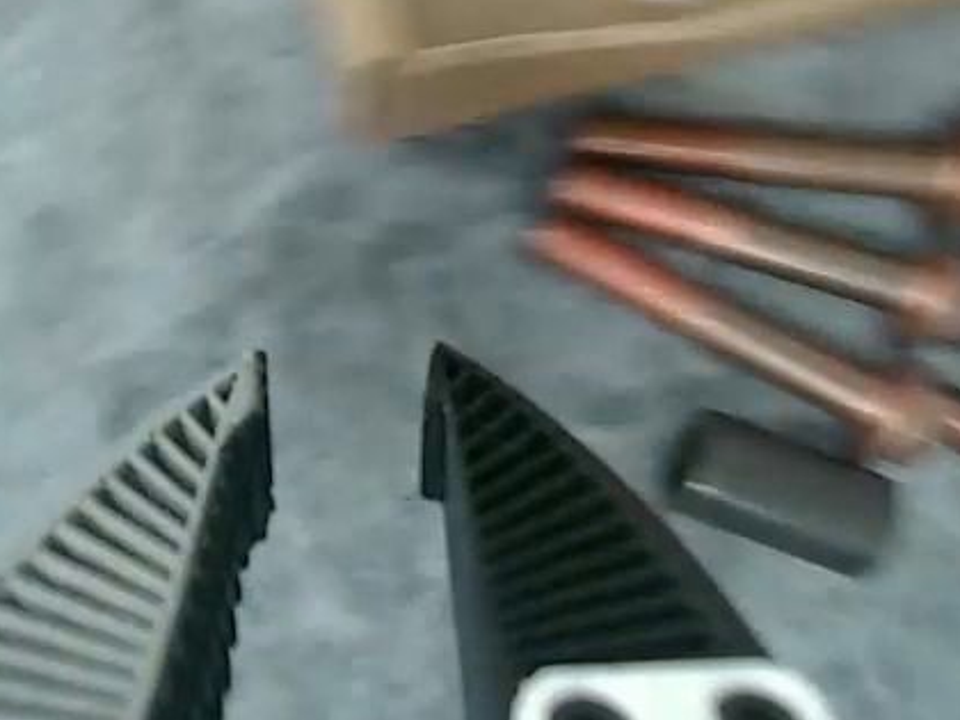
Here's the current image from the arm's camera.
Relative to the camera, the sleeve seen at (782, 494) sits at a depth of 16.4 centimeters.
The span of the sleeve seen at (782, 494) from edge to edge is 1.7 centimeters.
